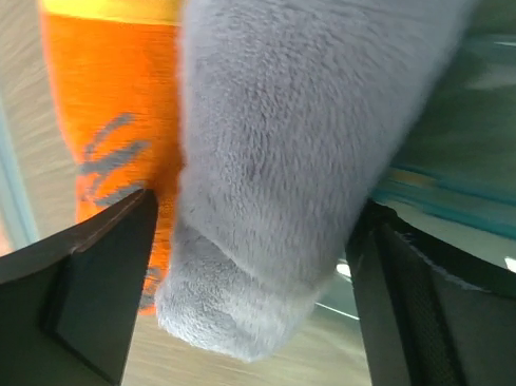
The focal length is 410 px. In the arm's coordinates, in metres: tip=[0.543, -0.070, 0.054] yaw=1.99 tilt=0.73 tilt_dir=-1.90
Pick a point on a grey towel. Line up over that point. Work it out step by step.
Grey towel: pixel (320, 45)
Going straight down, the gripper lands at: (247, 195)
Gap right in the image ~ 0.031 m
Gap up in the image ~ 0.058 m
Image right, in the arm's axes = (cos(yaw), sin(yaw)) = (cos(1.99), sin(1.99)) = (-0.407, 0.913)
Image up, in the arm's axes = (-sin(yaw), cos(yaw)) = (-0.913, -0.407)
Move = gap right * image right + gap up * image up = 0.031 * (-0.407, 0.913) + 0.058 * (-0.913, -0.407) = (-0.066, 0.005) m
Target = tip + move = (0.543, -0.070) + (-0.066, 0.005) = (0.477, -0.065) m
Distance to move = sqrt((-0.066)**2 + 0.005**2) = 0.066 m
Lined up before moving (within 0.02 m)? 0.066 >= 0.02, so no
